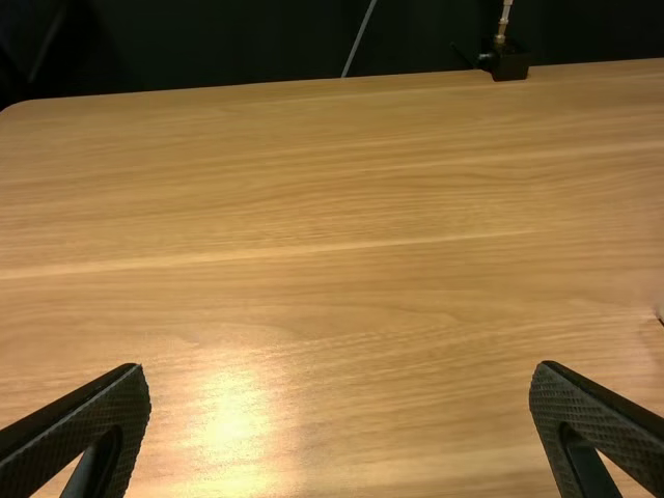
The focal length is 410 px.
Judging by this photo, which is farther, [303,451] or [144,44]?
[144,44]

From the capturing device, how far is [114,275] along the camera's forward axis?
0.984ft

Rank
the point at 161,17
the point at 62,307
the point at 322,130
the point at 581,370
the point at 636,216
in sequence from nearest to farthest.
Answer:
the point at 581,370 < the point at 62,307 < the point at 636,216 < the point at 322,130 < the point at 161,17

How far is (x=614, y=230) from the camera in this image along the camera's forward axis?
1.037ft

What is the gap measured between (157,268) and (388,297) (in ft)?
0.57

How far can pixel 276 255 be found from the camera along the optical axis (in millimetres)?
309

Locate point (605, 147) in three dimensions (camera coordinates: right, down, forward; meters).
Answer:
(0.274, -0.101, 0.409)

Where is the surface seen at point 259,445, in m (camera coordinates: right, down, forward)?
(-0.038, 0.101, 0.205)

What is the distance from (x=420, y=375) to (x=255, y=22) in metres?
0.53

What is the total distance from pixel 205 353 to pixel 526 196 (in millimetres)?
288

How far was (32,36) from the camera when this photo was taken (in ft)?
1.76

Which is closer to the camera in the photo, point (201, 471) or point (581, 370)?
point (201, 471)

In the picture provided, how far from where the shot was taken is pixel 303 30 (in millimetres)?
568

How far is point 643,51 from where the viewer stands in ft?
2.13

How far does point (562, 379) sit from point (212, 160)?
39.9 centimetres

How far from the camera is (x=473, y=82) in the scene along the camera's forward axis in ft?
1.79

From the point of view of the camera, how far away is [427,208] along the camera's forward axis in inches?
13.63

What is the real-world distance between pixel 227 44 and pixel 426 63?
0.30 m

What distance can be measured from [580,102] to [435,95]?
175mm

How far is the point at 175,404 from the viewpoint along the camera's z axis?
0.734ft

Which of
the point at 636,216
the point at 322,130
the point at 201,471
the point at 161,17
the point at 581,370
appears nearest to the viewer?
the point at 201,471

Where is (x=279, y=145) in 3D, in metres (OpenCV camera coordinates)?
(-0.060, -0.108, 0.434)

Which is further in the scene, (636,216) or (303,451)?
(636,216)
